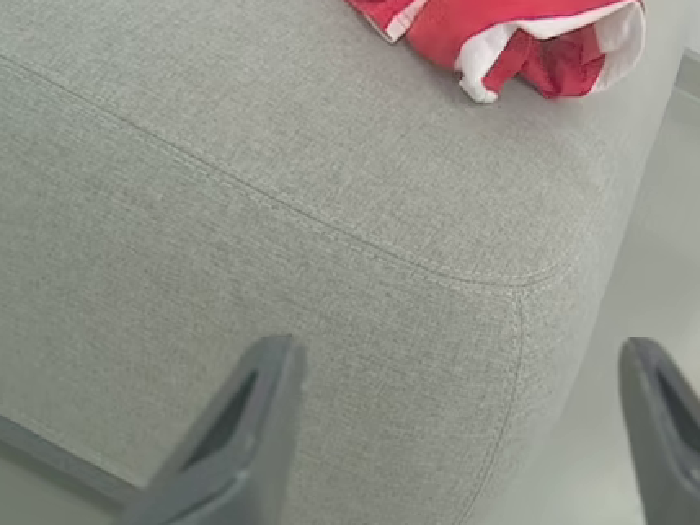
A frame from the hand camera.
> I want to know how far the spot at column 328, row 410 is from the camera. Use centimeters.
39.7
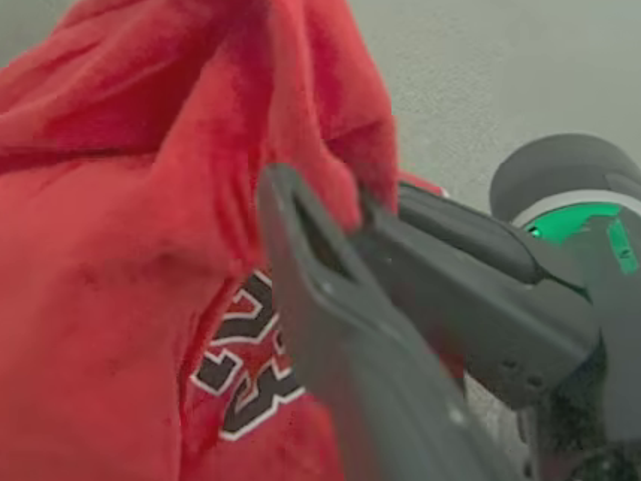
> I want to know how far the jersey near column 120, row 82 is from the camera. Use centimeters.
13.6
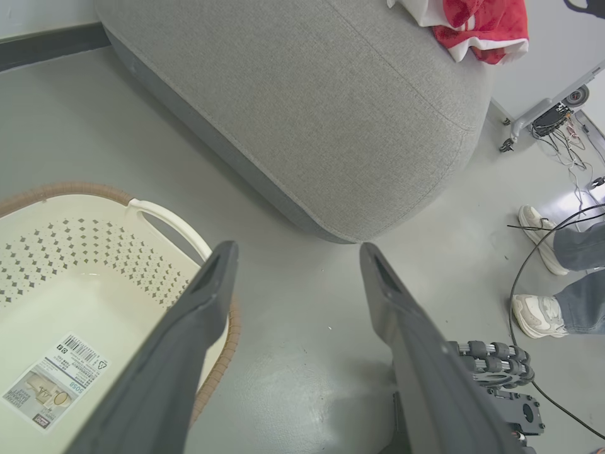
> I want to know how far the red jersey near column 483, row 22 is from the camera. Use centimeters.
35.9
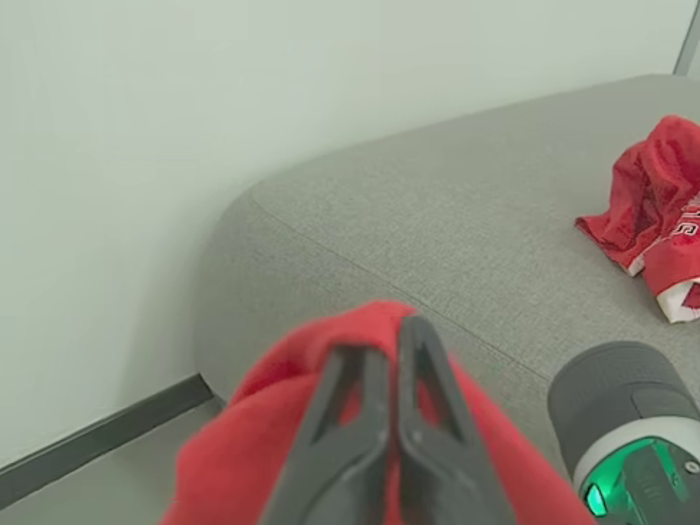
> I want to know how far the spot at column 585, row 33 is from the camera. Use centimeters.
118.9
